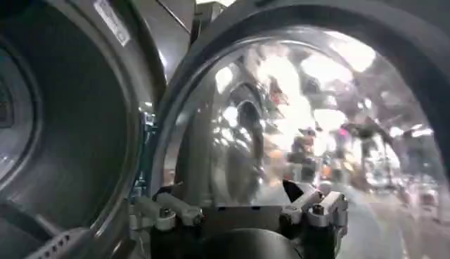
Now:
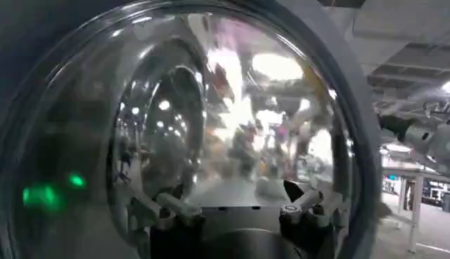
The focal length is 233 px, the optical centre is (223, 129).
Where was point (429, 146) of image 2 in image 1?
out of view
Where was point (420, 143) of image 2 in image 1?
out of view
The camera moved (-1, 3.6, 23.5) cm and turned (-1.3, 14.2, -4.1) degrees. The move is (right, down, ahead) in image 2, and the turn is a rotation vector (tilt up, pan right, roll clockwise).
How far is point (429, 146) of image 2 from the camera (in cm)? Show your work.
Match in image 1: out of view, so can't triangulate
Estimated depth ~ 62.7 cm
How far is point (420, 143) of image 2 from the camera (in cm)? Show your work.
Match in image 1: out of view, so can't triangulate
Estimated depth ~ 63.7 cm
